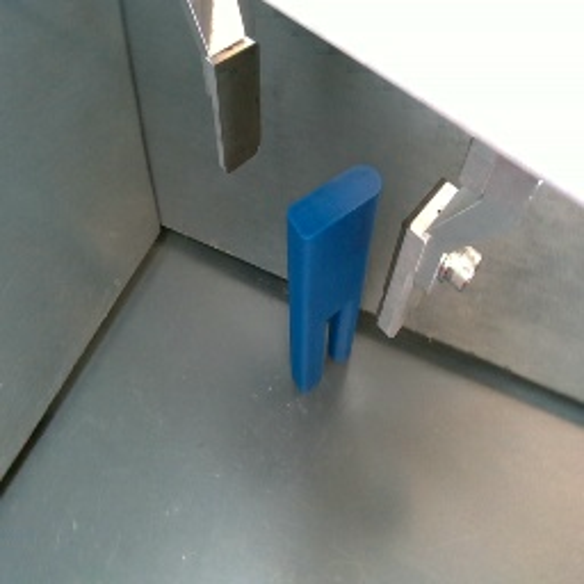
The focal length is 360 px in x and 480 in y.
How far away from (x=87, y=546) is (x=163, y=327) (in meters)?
0.098

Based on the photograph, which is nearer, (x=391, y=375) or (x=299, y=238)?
(x=299, y=238)

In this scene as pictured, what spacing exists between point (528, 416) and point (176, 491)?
0.640 ft

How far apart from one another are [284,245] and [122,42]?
16.2 centimetres

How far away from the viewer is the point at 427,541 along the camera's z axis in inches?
6.78

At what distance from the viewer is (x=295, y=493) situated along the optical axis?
0.185m

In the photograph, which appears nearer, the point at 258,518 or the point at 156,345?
the point at 258,518

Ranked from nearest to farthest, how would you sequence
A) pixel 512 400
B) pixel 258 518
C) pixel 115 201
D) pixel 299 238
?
1. pixel 299 238
2. pixel 258 518
3. pixel 512 400
4. pixel 115 201

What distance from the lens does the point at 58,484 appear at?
190 mm

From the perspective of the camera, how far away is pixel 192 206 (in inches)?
9.87

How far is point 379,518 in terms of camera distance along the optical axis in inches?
7.00

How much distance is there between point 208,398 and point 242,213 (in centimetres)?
9.3

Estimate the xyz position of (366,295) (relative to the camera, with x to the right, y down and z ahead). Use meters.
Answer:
(0.050, 0.000, 0.219)

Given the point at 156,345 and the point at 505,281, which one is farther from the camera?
the point at 156,345

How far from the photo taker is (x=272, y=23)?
224 millimetres

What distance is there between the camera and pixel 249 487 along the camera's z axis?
187 millimetres

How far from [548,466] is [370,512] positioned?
9.7 cm

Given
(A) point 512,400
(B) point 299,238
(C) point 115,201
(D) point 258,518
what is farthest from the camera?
(C) point 115,201

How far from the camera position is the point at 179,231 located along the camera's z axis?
256mm

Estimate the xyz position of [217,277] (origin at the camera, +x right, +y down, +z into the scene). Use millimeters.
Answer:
(-47, -9, 250)

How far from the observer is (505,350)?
0.198 metres

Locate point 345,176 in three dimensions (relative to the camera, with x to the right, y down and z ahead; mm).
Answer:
(24, -35, 142)

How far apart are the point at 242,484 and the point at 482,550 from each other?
0.119 m
